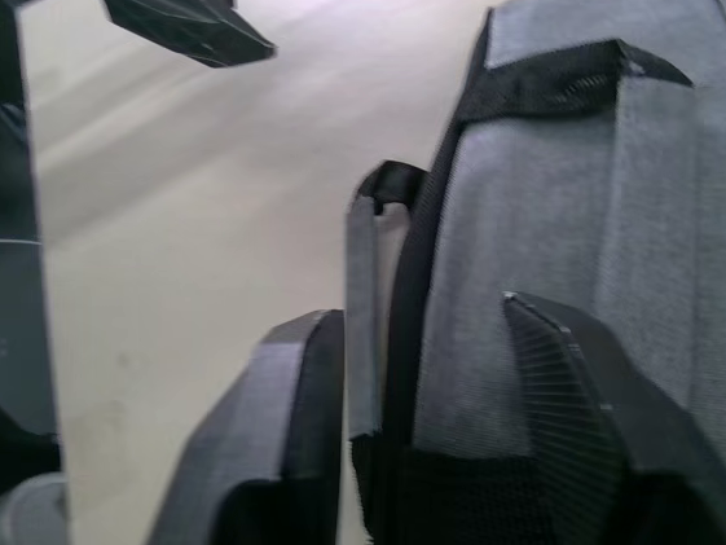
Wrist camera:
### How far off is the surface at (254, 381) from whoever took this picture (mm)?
Maybe 70 mm.

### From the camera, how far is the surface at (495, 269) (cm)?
I'd say 12.8 cm.

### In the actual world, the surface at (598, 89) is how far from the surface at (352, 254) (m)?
They're about 0.103 m apart.

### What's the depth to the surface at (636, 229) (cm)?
About 11.7 cm from the camera.

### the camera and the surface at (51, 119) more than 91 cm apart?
no

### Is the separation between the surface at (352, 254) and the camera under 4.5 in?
no

